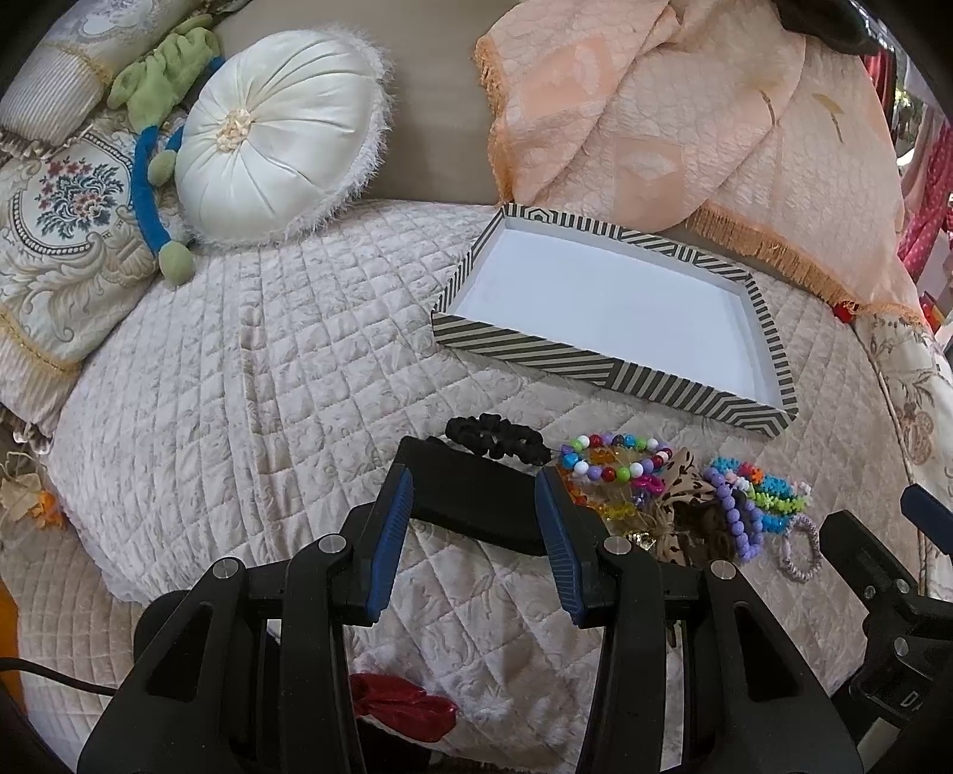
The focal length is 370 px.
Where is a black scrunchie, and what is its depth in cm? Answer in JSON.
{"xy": [494, 436], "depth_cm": 24.1}
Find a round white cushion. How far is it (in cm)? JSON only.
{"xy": [283, 135], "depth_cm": 34.6}
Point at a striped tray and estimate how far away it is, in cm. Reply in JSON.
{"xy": [769, 415], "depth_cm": 22.9}
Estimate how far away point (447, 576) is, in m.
0.19
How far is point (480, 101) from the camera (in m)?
0.41
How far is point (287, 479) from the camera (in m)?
0.23
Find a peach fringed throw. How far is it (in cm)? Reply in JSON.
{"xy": [640, 114], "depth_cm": 34.3}
